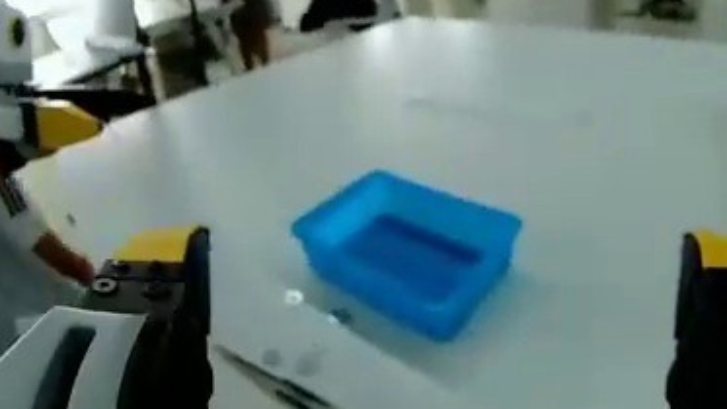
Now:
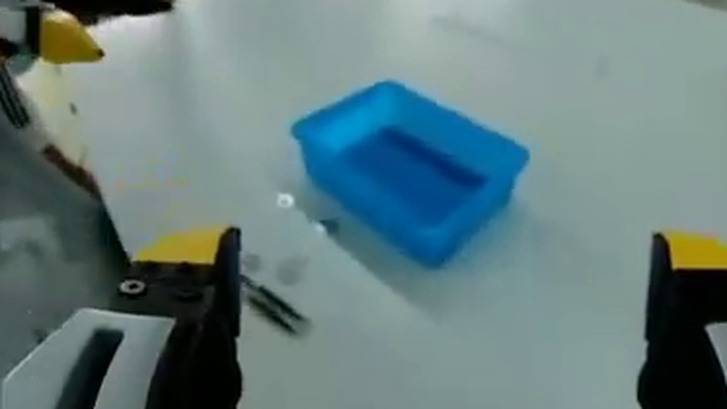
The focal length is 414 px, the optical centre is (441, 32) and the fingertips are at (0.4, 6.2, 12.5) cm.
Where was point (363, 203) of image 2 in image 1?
[368, 290]
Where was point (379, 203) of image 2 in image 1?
[383, 288]
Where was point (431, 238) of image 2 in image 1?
[438, 314]
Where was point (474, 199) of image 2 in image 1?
[474, 272]
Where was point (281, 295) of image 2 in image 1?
[304, 385]
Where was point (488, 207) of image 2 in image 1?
[488, 278]
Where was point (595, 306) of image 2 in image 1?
[608, 352]
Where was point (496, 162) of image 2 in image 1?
[490, 235]
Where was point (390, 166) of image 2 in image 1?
[390, 252]
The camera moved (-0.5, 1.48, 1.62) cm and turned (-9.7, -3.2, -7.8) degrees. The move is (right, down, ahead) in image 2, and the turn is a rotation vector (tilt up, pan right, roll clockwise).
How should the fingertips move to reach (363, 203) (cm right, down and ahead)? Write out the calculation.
In image 1: (368, 290)
Lens distortion: too large to triangulate
Estimated depth ≈ 29.7 cm
Right of the camera ≈ -6.0 cm
Down from the camera ≈ 13.3 cm
From the fingertips = (right, down, depth) − fingertips = (-6.0, 13.3, 29.7) − (0.4, 6.2, 12.5) = (-6.4, 7.1, 17.2) cm
If I closed now, would that point be between the fingertips? no
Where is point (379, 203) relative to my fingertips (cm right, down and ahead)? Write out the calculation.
In image 1: (383, 288)
Lens distortion: too large to triangulate
Estimated depth ≈ 28.2 cm
Right of the camera ≈ -4.6 cm
Down from the camera ≈ 12.5 cm
From the fingertips = (right, down, depth) − fingertips = (-4.6, 12.5, 28.2) − (0.4, 6.2, 12.5) = (-5.0, 6.3, 15.7) cm
If I closed now, would that point be between the fingertips? no
